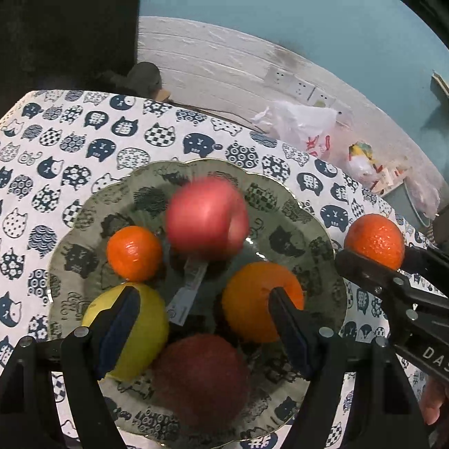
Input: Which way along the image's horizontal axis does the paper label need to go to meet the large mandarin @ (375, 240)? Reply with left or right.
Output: Right.
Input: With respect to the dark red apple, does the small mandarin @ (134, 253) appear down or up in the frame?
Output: Up.
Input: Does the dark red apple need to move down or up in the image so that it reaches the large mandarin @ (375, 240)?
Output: Up.
